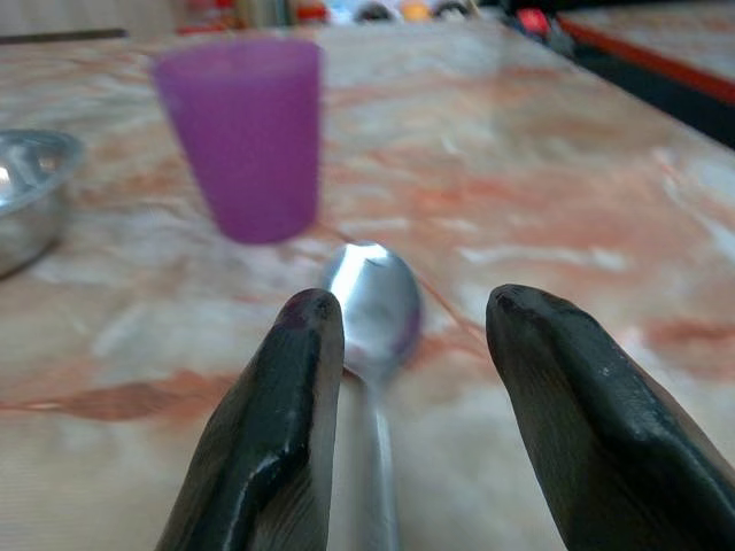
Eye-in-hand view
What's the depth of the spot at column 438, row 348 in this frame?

~15.5 centimeters

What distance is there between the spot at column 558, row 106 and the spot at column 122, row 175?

~31.9 centimeters

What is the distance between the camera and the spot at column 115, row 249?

~22.0 centimeters

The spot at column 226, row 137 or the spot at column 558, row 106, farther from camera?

the spot at column 558, row 106

